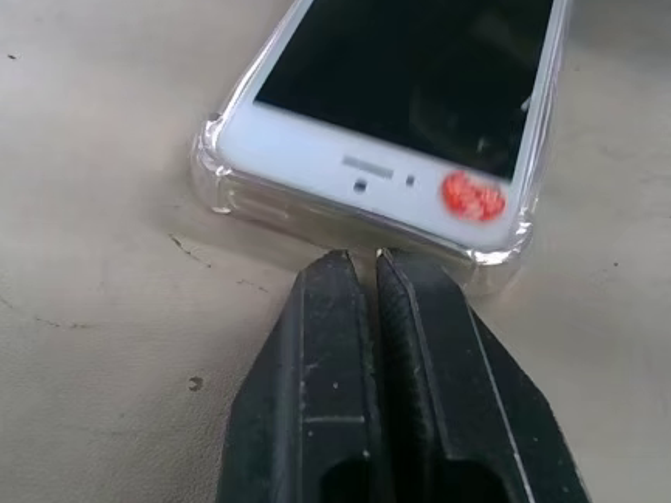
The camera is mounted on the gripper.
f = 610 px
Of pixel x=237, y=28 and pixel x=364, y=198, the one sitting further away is pixel x=237, y=28.
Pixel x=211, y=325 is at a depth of 96 mm.
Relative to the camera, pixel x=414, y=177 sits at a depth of 107 mm.
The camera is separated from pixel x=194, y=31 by 134 mm.
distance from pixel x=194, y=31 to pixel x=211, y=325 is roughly 73 mm
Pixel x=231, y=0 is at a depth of 142 mm.
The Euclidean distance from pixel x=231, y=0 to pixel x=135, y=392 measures 96 mm.
